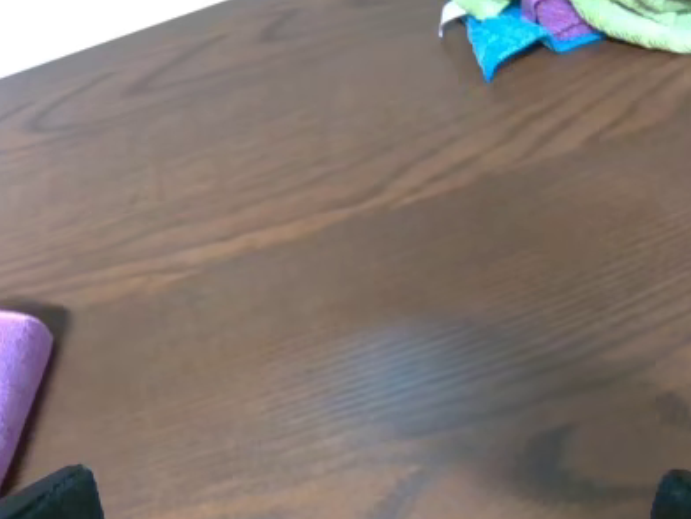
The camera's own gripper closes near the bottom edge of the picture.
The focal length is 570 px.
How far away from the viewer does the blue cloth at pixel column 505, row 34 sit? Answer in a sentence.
The distance from the camera to the blue cloth is 44.4 centimeters.

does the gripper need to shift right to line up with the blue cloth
yes

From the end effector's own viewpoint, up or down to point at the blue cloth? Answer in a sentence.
In the gripper's camera frame, the direction toward the blue cloth is up.

